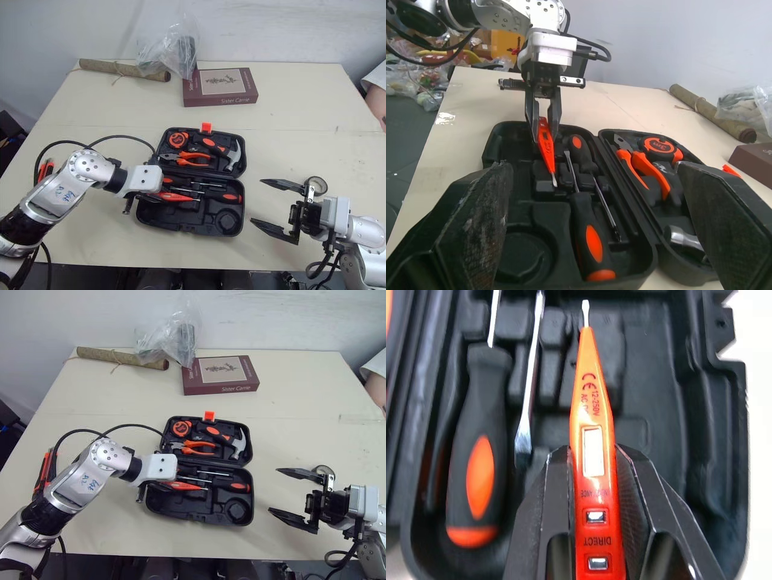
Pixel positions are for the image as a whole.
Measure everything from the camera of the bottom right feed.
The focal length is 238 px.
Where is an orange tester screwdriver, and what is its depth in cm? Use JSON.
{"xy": [591, 411], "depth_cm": 9.5}
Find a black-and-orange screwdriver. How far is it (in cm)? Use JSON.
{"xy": [477, 465], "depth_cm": 10.2}
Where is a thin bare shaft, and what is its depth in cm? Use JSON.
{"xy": [527, 392], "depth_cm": 11.6}
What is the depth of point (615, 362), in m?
0.124
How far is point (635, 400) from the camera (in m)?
0.128
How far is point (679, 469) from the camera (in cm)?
12.0
